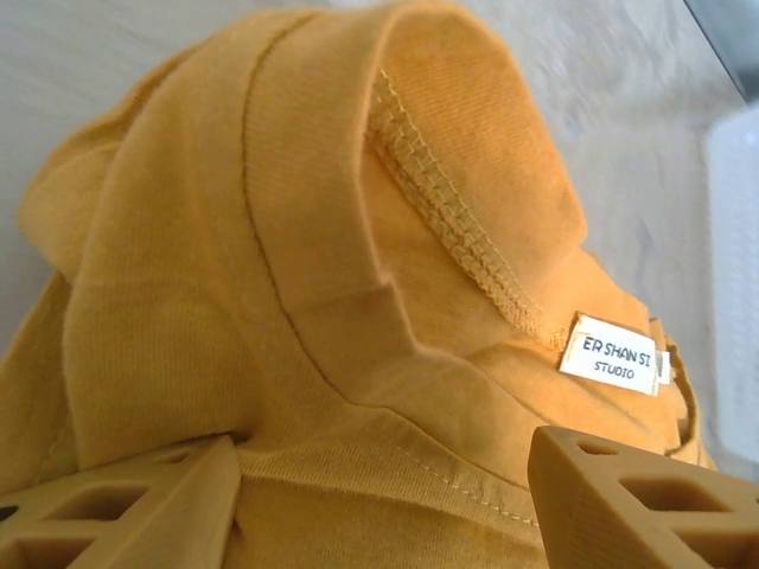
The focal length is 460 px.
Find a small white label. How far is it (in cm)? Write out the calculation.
Pixel: (611, 356)
Opposite edges: (611, 384), (628, 330)
Size in the image = sqrt((628 - 611)^2 + (384 - 330)^2) = 57 px
True size: about 1.7 cm
Depth = focal length * true size / size in the image = 460 * 1.7 / 57 = 13.7 cm
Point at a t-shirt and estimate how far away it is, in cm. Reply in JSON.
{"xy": [297, 237], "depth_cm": 7.0}
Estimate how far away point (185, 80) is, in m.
0.071
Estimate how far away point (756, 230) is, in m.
0.385
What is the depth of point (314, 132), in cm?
6.6
